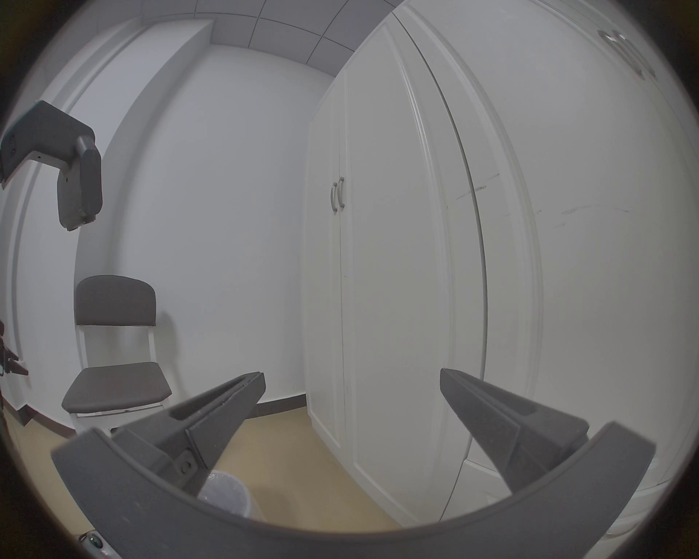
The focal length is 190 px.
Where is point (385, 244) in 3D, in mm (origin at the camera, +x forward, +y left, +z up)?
(414, -81, 80)

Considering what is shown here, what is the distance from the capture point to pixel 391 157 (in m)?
0.39

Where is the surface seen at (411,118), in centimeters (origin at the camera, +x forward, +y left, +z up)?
(32.3, -13.8, 35.9)

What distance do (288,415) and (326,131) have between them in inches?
60.49

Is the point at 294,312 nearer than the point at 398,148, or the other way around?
the point at 398,148

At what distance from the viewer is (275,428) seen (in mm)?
832

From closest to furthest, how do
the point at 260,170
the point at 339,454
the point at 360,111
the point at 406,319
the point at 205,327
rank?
the point at 406,319 < the point at 360,111 < the point at 339,454 < the point at 205,327 < the point at 260,170

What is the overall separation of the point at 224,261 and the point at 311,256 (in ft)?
1.66

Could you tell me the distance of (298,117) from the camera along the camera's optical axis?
44.57 inches

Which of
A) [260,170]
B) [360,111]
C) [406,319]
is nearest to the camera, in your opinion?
[406,319]

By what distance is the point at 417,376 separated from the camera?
328 mm

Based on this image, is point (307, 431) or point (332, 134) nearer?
point (332, 134)

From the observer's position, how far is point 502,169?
19.6 centimetres

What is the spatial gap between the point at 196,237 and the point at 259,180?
49.4 centimetres

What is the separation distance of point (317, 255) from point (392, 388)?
0.54 meters

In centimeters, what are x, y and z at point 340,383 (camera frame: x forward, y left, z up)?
(57.6, 3.0, -33.8)

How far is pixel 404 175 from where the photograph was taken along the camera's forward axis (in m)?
0.36

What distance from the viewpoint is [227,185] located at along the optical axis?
0.89 meters

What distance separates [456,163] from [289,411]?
54.06 inches

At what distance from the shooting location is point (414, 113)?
31.5 centimetres

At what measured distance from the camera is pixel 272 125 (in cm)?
102.6

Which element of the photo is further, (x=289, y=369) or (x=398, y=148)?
(x=289, y=369)

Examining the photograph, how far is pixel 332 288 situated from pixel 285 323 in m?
0.57
